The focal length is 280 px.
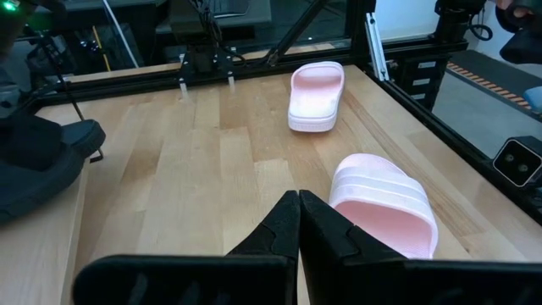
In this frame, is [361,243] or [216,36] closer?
[361,243]

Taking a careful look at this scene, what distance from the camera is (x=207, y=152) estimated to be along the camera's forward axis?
0.42 m

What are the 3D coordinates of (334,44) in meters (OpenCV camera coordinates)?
(0.156, -0.283, 0.694)

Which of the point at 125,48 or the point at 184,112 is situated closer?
the point at 184,112

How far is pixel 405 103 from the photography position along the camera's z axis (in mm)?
497

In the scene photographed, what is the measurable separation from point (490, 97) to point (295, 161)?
213.8 centimetres

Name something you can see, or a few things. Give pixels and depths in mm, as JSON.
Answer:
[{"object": "board", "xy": [182, 169], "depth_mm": 394}]

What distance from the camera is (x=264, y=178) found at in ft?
1.21

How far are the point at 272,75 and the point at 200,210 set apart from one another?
0.41 m

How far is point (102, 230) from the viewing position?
31.8 centimetres

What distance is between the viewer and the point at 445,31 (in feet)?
2.13

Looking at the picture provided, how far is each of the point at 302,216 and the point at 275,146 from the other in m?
0.34

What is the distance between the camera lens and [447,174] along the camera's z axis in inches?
13.66

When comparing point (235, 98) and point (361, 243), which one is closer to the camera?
point (361, 243)

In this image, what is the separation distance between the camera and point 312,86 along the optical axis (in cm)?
51.1

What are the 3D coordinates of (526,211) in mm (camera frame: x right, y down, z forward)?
(275, 60, 295)

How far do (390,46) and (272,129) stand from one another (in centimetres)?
41.5

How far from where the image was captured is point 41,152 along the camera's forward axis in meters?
0.27
